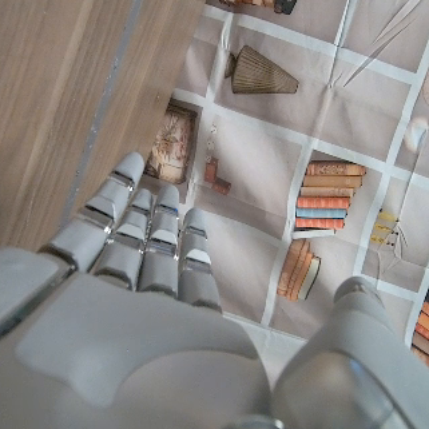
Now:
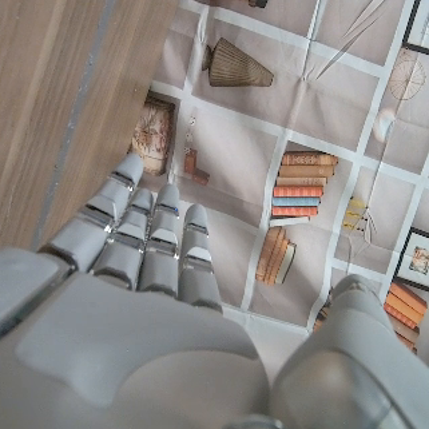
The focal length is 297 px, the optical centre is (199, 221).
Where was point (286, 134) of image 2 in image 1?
[311, 143]
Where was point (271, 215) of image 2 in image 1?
[295, 227]
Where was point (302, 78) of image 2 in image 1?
[329, 85]
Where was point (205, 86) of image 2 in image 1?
[227, 93]
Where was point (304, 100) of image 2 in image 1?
[330, 108]
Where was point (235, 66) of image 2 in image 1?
[260, 73]
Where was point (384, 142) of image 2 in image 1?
[416, 152]
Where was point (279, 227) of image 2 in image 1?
[303, 240]
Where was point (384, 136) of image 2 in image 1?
[416, 146]
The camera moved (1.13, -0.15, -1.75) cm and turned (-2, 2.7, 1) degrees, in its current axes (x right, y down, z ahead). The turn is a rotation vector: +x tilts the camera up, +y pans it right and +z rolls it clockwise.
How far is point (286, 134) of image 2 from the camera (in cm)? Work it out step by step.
Same point in image 1: (311, 143)
Lens distortion: small, but non-square pixels can throw off triangulation
Depth ≈ 57.4 cm
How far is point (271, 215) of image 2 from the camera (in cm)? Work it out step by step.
Same point in image 1: (295, 227)
Lens distortion: small
With the camera's turn undone = (295, 227) rotated by (2, -2.7, -1) degrees = (280, 215)
Disparity in x = 280 − 271 = 9 px, too small to triangulate
Depth ≈ 59.1 cm
